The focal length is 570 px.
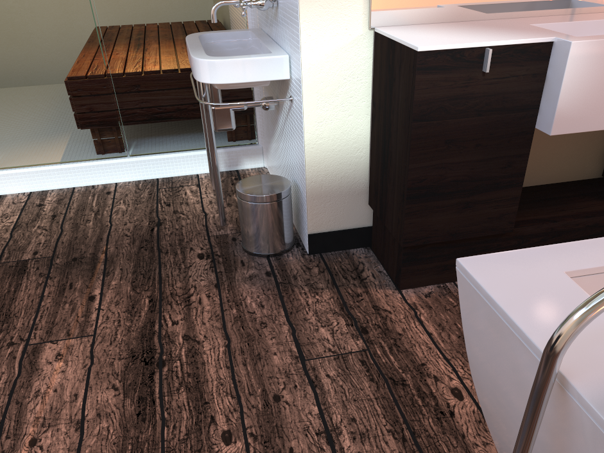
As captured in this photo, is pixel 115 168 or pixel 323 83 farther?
pixel 115 168

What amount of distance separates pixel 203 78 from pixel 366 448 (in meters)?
1.36

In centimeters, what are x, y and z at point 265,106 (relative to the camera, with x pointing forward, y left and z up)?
(242, 15, 51)

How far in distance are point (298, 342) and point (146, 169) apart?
161cm

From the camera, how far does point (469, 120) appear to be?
172 cm

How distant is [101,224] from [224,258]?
27.0 inches

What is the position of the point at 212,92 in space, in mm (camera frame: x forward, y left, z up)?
(2358, 368, 549)

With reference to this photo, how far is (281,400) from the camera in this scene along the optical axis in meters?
1.60

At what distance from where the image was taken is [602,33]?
1.92 meters

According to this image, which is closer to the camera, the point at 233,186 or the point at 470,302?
the point at 470,302

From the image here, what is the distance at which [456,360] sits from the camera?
5.63 ft

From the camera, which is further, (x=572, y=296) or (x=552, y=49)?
(x=552, y=49)

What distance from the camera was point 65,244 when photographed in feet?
8.02

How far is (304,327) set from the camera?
6.17ft

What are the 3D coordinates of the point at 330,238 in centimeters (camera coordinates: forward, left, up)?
(227, -11, -5)

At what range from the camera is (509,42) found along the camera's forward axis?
1621mm

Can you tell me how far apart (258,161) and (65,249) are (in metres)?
1.15

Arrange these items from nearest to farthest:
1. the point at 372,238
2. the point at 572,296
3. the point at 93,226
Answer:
the point at 572,296 → the point at 372,238 → the point at 93,226

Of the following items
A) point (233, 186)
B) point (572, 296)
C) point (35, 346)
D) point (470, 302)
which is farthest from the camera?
point (233, 186)

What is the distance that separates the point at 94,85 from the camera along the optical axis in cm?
279

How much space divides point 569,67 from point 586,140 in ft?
2.64

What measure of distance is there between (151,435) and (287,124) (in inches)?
51.4

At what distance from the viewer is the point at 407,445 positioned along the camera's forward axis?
145 cm
